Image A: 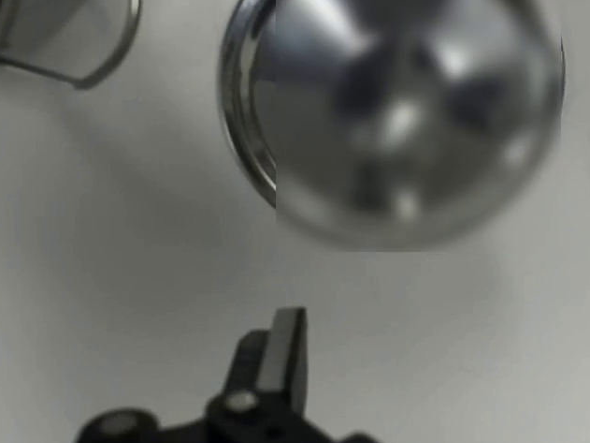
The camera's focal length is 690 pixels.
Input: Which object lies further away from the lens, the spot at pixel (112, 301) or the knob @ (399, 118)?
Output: the spot at pixel (112, 301)
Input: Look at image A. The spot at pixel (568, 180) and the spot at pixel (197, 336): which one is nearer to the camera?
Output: the spot at pixel (568, 180)
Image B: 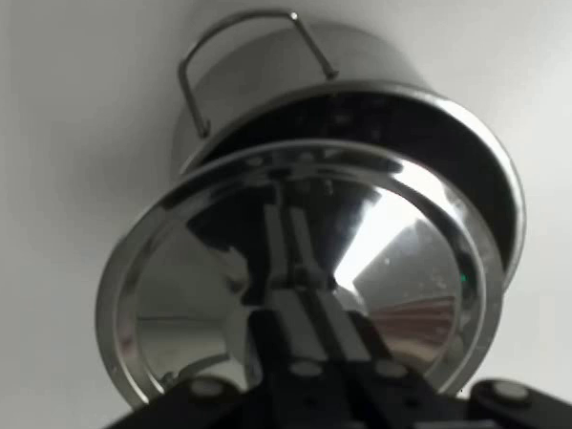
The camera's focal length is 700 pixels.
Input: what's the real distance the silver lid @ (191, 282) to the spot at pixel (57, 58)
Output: 10 cm
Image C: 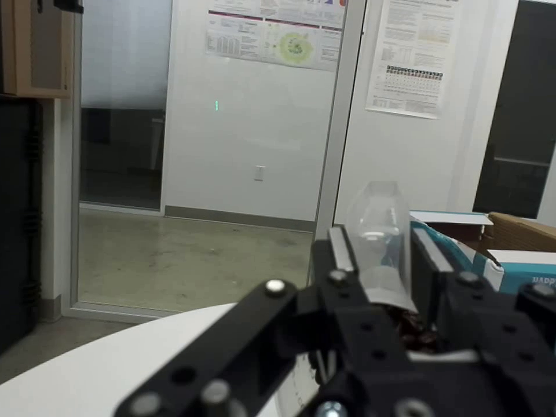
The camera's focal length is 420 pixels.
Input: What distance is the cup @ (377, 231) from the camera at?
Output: 17 cm
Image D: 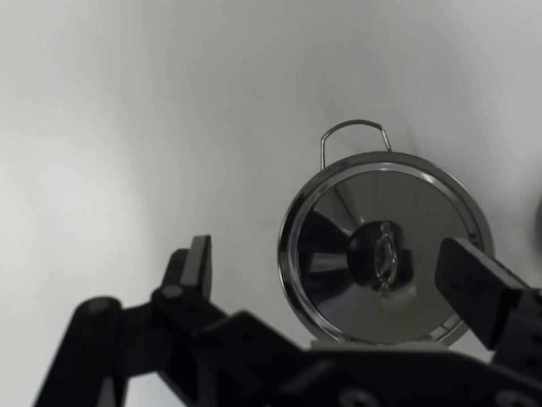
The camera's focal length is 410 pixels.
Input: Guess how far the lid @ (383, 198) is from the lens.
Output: 22 cm
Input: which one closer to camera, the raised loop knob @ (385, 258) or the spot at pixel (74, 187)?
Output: the raised loop knob @ (385, 258)
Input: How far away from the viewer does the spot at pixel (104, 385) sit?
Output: 8 cm
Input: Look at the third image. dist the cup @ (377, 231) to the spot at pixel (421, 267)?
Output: 2 cm
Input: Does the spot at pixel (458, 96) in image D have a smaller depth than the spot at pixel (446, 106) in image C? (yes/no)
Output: yes
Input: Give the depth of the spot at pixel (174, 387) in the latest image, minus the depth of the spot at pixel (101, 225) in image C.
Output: -260 cm
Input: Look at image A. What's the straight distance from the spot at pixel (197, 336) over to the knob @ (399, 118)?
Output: 11 cm
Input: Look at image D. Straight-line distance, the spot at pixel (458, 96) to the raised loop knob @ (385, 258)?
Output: 13 cm
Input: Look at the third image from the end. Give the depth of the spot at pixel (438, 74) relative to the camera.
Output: 25 cm
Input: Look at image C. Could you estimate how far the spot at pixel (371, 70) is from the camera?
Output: 274 cm
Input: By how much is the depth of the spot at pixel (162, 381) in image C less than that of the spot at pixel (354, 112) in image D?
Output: 19 cm
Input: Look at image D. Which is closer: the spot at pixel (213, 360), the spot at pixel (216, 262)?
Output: the spot at pixel (213, 360)
